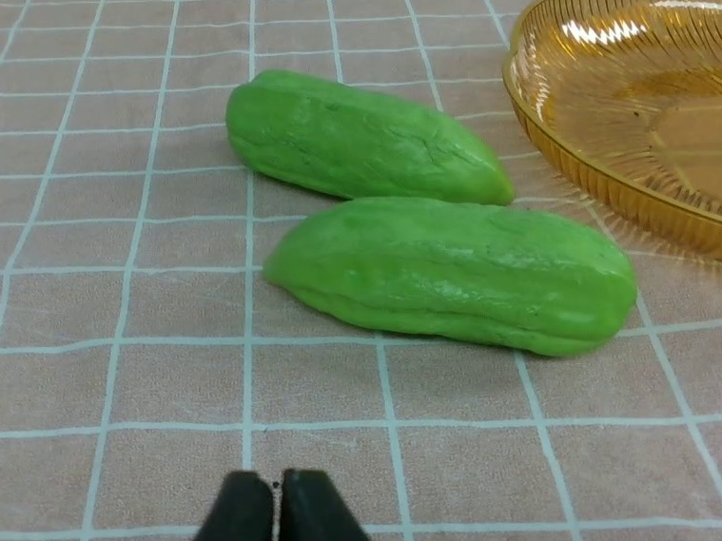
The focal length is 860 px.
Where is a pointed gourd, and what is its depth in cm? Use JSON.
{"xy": [361, 138], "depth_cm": 34.0}
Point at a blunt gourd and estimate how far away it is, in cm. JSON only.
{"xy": [452, 277], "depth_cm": 28.0}
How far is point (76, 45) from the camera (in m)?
0.495
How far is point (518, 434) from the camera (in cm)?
27.4
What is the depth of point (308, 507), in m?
0.102
